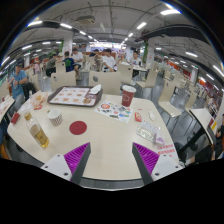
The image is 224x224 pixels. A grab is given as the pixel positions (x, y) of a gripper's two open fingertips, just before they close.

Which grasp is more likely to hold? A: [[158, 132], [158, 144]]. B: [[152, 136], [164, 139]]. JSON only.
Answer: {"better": "B", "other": "finger_hits_object"}

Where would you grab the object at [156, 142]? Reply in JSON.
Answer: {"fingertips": [[151, 138], [165, 141]]}

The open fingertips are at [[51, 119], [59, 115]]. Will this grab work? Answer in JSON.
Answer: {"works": false, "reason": "too_narrow"}

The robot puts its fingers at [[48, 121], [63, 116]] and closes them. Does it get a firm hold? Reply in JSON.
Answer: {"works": true}

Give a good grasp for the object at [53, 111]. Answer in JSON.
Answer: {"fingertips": [[48, 120], [62, 114]]}

